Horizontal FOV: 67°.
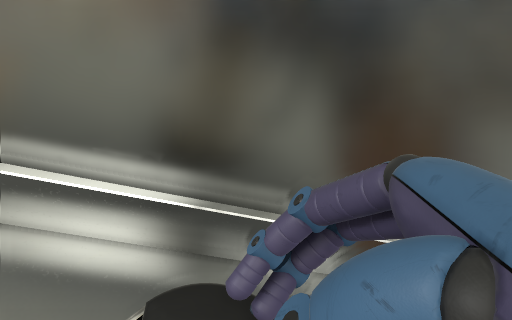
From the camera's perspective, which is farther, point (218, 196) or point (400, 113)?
point (218, 196)

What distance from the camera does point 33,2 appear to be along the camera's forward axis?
0.32 metres

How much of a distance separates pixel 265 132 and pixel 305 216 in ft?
0.81

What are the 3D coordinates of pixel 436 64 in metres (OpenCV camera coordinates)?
(0.170, -0.090, 0.369)

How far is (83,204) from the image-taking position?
44.8cm

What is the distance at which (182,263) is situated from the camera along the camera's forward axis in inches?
19.66

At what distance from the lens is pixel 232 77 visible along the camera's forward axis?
0.37m

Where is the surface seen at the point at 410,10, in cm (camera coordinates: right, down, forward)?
(13.3, -12.8, 33.5)

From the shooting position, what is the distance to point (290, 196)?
47.9 cm

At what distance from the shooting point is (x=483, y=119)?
1.351 feet

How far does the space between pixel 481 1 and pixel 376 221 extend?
0.897 feet

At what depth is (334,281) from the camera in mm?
100

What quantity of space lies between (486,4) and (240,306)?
1.043 feet

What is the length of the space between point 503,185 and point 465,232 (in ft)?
0.06

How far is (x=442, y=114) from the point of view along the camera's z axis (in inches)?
15.99

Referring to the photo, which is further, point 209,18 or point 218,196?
point 218,196

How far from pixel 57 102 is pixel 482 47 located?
1.336 feet

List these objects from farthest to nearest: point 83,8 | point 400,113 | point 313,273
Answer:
1. point 313,273
2. point 400,113
3. point 83,8

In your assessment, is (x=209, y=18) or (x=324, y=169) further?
(x=324, y=169)

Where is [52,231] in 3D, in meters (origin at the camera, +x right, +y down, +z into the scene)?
(-0.250, 0.088, 0.479)

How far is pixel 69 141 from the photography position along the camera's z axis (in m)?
0.42

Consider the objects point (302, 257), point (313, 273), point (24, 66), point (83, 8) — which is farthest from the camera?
point (313, 273)

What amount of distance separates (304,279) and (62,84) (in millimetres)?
303
